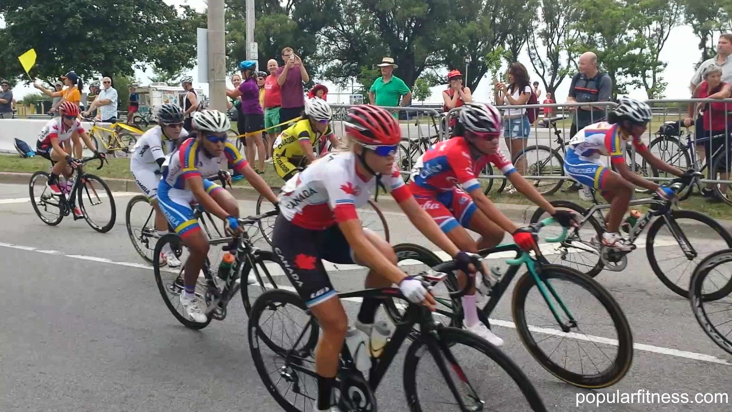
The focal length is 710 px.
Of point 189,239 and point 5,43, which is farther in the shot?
point 5,43

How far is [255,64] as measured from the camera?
44.4ft

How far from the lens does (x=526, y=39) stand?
64.8 meters

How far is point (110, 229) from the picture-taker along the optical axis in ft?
31.0

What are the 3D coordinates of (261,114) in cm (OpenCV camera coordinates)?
(-195, -170, 1319)

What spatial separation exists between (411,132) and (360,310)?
8.14 meters

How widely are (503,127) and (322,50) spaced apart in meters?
52.2

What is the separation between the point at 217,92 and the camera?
12023 mm

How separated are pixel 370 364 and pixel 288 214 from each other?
3.04 ft

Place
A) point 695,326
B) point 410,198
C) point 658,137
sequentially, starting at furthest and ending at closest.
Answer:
point 658,137, point 695,326, point 410,198

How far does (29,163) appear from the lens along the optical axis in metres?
16.4

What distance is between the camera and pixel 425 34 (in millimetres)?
57562

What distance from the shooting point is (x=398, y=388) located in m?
4.36

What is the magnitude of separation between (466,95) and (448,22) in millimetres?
46666

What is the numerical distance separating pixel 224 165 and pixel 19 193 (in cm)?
400

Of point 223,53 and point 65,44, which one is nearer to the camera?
point 223,53

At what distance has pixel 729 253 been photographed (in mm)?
4680

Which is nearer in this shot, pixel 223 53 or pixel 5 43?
pixel 223 53

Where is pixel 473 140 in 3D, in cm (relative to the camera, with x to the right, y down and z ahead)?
(77, -47, 502)

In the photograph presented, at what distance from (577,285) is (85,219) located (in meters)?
7.48

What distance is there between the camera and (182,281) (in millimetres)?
5668

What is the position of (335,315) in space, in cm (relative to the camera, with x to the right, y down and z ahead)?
(-16, 56, 363)

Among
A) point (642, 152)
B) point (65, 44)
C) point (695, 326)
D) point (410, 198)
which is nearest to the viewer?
point (410, 198)
